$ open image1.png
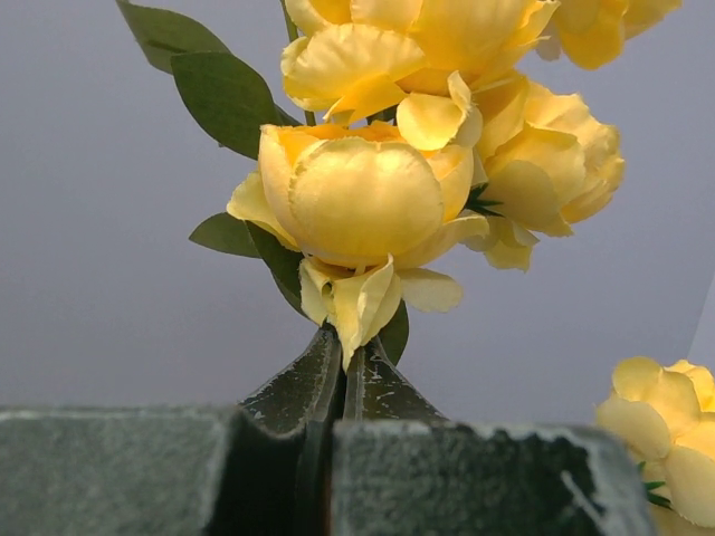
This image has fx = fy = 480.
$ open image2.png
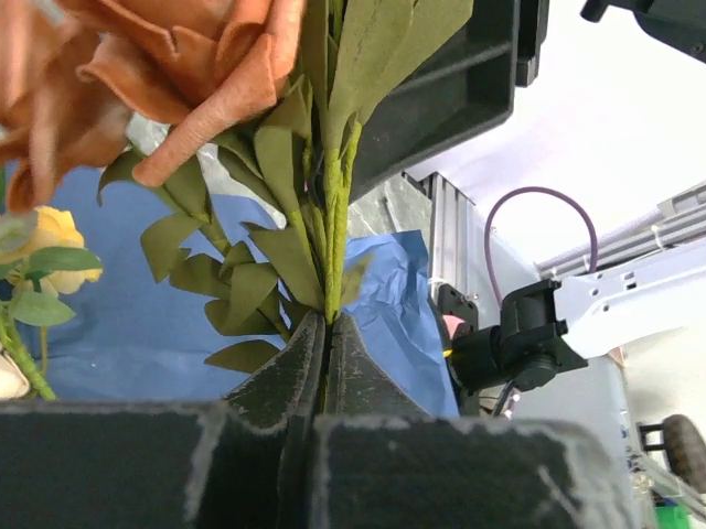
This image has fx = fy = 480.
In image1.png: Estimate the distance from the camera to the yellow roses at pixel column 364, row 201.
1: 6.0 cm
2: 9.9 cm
2
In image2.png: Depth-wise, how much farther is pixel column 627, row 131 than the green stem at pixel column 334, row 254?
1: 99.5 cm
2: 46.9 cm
2
